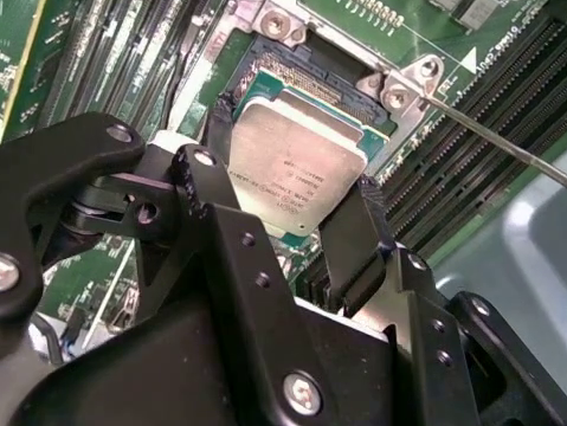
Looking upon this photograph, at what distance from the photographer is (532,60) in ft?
0.496

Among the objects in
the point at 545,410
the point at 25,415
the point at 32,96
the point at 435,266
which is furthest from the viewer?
the point at 435,266

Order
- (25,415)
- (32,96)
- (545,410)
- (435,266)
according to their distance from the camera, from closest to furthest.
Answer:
(25,415), (545,410), (32,96), (435,266)

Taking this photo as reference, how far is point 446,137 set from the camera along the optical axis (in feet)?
0.536

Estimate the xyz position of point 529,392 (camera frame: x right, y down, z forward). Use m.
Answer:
(0.049, 0.036, 0.097)

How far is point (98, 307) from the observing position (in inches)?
8.68

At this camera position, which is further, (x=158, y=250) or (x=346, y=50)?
(x=346, y=50)

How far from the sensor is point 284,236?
0.539 feet

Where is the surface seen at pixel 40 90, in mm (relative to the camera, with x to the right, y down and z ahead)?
(-76, -38, 139)

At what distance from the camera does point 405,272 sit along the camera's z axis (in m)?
0.117

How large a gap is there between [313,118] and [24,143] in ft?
0.269

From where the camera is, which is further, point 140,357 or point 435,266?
point 435,266

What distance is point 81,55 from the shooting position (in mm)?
144

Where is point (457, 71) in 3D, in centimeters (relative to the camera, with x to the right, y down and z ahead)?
(5.7, -4.6, 15.4)

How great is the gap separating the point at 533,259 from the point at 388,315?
93 mm

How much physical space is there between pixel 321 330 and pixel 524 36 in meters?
0.119

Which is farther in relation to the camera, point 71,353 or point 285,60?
point 71,353

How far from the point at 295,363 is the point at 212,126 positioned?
0.083m

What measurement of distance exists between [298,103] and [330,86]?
0.82 inches

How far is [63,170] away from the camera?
0.084 metres

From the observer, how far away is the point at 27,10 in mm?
138

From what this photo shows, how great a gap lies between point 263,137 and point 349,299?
0.053 meters

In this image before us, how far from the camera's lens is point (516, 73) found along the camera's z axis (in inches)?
6.04
